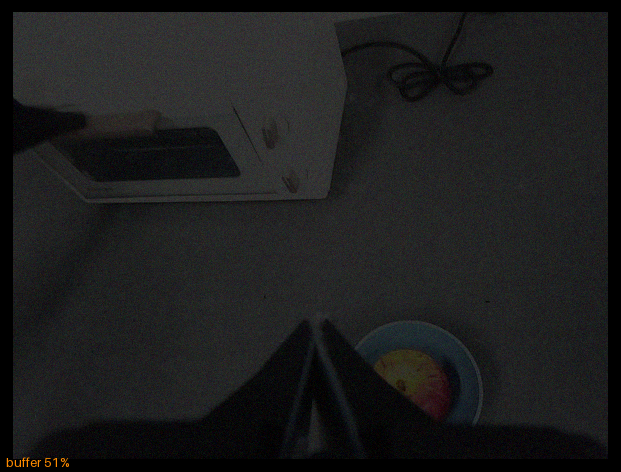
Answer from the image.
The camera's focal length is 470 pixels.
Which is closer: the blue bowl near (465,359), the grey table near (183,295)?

the blue bowl

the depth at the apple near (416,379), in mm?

around 400 millimetres

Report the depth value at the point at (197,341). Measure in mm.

around 544 millimetres

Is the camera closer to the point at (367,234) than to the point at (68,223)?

yep

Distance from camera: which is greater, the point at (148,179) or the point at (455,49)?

the point at (455,49)

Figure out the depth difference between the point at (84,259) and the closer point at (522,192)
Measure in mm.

around 107 millimetres

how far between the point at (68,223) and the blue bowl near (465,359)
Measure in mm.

around 585 millimetres

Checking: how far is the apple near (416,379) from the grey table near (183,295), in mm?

around 313 millimetres

